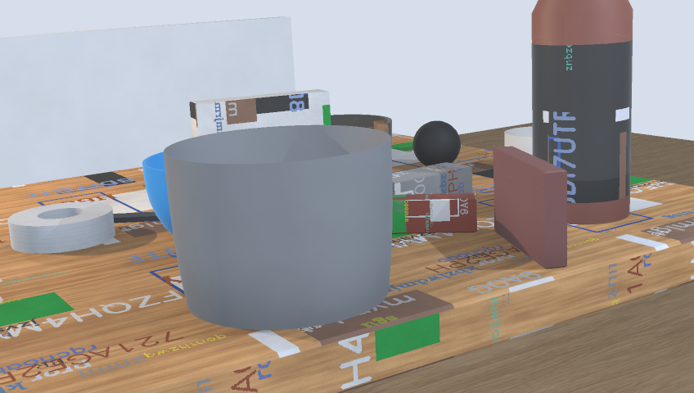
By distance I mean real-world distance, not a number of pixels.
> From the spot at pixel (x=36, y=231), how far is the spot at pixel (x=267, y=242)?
Roughly 9.6 in.
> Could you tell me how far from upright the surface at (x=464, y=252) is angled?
Roughly 90°.
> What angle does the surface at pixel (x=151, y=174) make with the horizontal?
Roughly 89°.
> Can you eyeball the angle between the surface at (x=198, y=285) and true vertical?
Roughly 6°.
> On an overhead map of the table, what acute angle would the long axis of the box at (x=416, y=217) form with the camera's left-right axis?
Roughly 6°.
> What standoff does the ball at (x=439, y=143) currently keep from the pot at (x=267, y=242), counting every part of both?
Roughly 10.8 in.
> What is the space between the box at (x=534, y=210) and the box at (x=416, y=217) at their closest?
Roughly 0.5 in.
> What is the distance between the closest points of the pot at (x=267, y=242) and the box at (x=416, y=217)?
Roughly 2.7 in.
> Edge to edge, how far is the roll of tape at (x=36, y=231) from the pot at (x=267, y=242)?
Roughly 5.1 in.
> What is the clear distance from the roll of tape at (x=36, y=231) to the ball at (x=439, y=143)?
Roughly 11.2 in.
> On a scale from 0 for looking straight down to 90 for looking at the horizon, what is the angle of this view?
Roughly 77°.
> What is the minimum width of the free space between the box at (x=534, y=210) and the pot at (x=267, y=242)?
Roughly 3.5 in.
